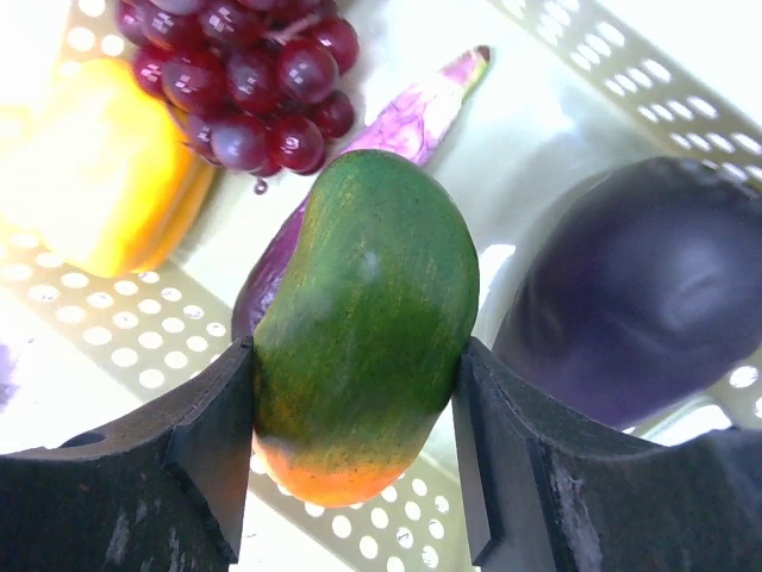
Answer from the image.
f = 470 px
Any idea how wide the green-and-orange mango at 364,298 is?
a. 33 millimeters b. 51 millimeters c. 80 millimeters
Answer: b.
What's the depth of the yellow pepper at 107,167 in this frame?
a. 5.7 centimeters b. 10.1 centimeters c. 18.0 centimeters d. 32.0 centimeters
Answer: c.
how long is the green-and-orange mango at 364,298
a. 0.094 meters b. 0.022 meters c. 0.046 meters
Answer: a.
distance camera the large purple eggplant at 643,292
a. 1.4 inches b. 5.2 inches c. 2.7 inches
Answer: b.
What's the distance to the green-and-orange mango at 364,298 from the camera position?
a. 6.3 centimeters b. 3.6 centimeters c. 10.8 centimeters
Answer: c.
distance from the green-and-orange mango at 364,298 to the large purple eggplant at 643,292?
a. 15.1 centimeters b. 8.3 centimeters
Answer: b.
